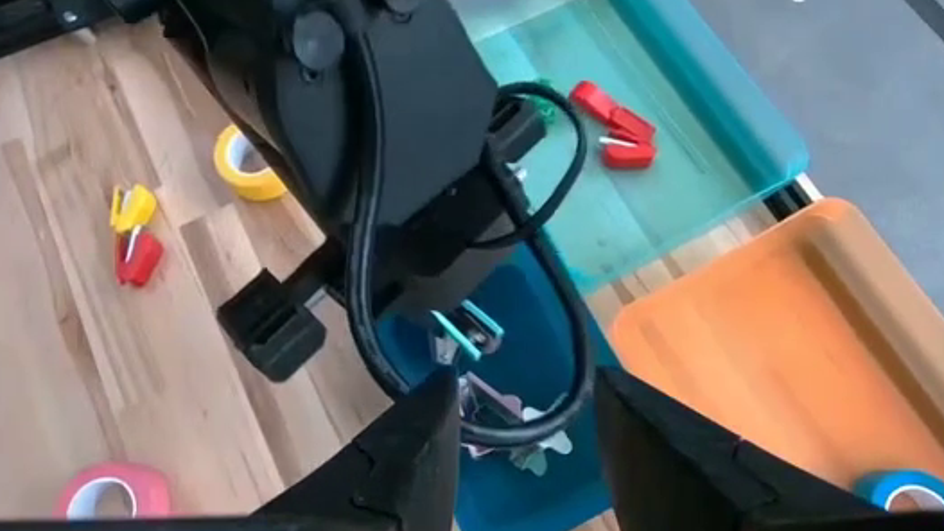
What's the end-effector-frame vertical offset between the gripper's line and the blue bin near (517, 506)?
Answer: Estimate: 8.4 in down.
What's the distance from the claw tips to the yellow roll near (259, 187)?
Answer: About 15.1 in straight-line.
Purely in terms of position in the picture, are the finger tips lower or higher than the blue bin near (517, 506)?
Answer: The finger tips are higher in the picture.
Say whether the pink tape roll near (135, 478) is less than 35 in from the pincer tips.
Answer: yes
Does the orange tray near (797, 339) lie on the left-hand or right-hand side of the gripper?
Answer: The orange tray near (797, 339)? right.
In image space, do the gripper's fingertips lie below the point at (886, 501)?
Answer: No.
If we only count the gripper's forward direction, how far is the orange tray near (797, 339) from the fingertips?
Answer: It's 11.0 in.
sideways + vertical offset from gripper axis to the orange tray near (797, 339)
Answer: Aligning the claw with the orange tray near (797, 339) in the gripper's own frame takes 8.6 in right and 4.9 in down.
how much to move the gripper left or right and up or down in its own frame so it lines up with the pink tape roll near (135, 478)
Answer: The gripper should go 9.1 in left and 7.4 in down.
